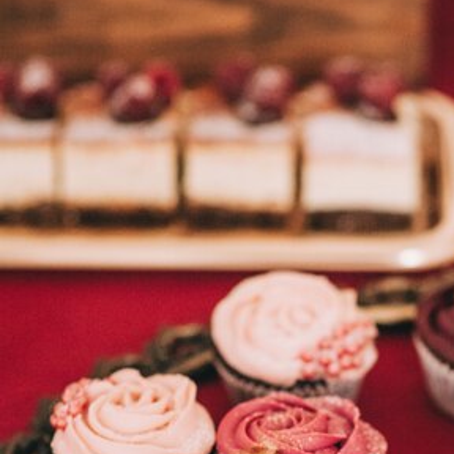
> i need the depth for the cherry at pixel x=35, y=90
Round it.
94cm
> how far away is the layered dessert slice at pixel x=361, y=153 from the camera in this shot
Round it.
93cm
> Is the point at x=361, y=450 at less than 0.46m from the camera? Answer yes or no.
no
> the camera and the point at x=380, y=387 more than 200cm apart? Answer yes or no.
no
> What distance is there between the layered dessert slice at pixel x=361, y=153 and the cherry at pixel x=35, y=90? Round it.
16cm
